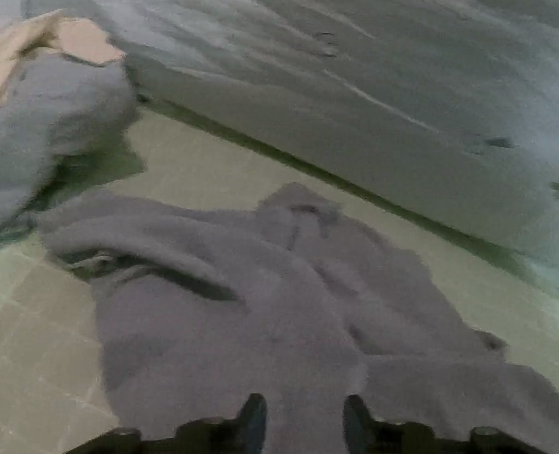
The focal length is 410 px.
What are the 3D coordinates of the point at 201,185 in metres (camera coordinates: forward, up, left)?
(0.456, 0.049, 0.088)

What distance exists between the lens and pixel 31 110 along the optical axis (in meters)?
0.33

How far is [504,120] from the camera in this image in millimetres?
390

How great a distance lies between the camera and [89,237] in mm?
314

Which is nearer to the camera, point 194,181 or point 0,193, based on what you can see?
point 0,193

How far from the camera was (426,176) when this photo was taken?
1.595ft

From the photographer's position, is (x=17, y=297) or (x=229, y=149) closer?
(x=17, y=297)

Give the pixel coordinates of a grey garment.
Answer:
(262, 304)

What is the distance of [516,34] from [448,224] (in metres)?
0.29

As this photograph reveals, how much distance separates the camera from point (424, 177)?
19.26 inches

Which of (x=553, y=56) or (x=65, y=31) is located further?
(x=65, y=31)

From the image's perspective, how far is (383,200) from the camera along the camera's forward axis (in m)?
0.53

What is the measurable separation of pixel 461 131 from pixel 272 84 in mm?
225

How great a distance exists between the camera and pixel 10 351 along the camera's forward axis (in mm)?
254

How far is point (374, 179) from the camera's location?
0.52 metres

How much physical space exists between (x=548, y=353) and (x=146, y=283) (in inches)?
18.20

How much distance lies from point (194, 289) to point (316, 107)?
270 mm

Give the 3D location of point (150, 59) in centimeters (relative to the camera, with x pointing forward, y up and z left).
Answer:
(49.9, 23.1, 17.3)
